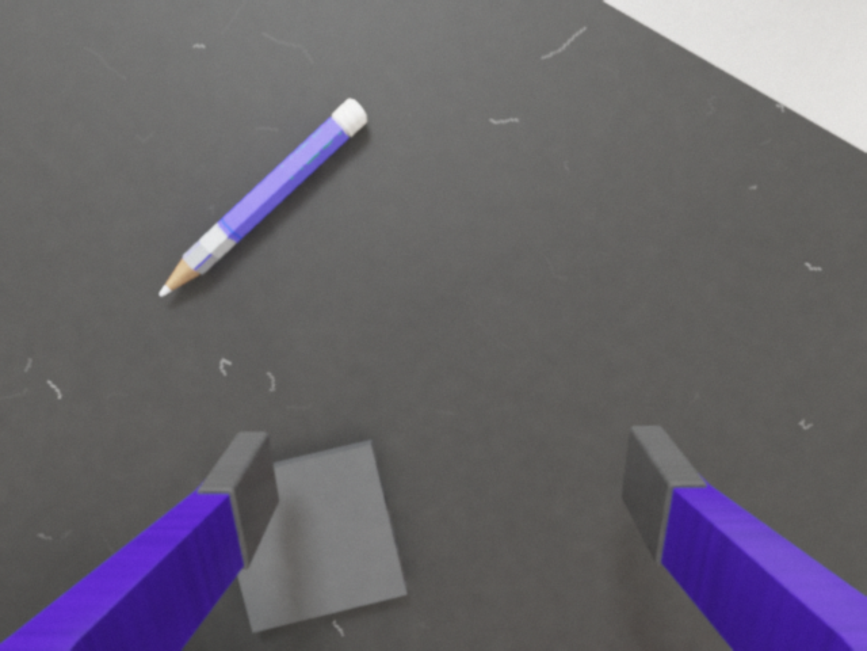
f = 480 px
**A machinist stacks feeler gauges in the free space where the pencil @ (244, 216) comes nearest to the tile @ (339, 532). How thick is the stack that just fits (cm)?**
7 centimetres.

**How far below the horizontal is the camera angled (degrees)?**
86 deg.

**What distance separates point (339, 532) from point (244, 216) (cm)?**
11 centimetres.

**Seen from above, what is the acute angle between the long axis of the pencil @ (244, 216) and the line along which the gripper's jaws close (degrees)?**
42 deg.

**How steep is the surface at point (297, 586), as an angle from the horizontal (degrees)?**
0 deg.

